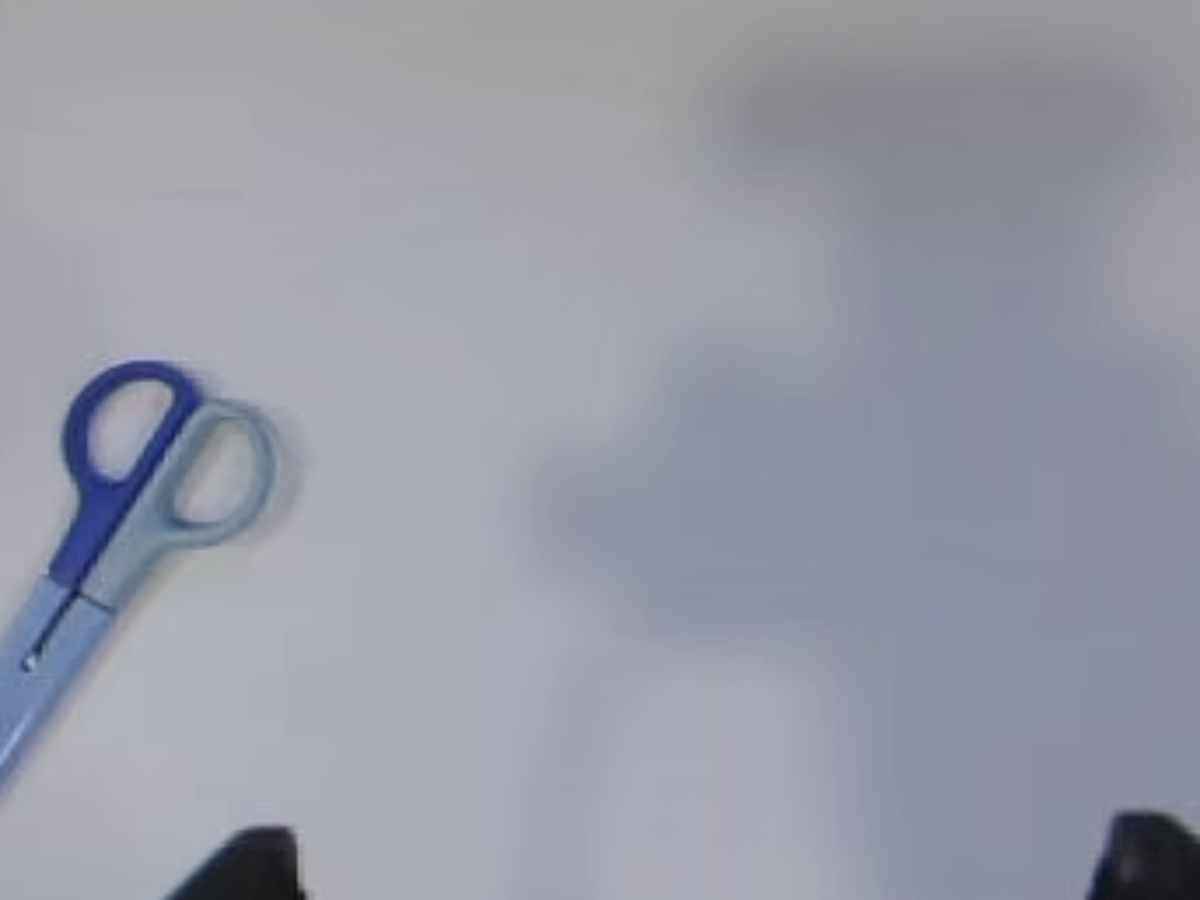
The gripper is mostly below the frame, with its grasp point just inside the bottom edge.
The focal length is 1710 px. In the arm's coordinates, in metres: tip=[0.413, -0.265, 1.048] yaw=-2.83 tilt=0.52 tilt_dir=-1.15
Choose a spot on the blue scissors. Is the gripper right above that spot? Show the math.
Blue scissors: at (131, 520)
Going straight down, the gripper lands at: (735, 735)
Gap right in the image ≈ -0.138 m
Gap up in the image ≈ 0.050 m
Image right, in the arm's axes = (cos(yaw), sin(yaw)) = (cos(-2.83), sin(-2.83)) = (-0.952, -0.307)
Image up, in the arm's axes = (-sin(yaw), cos(yaw)) = (0.307, -0.952)
Move = gap right × image right + gap up × image up = -0.138 × (-0.952, -0.307) + 0.050 × (0.307, -0.952) = (0.147, -0.005) m
Target = tip + move = (0.413, -0.265) + (0.147, -0.005) = (0.560, -0.270) m
Length of the move = √(0.147² + (-0.005)²) = 0.147 m
Lined up (within 0.02 m)? 0.147 ≥ 0.02, so no
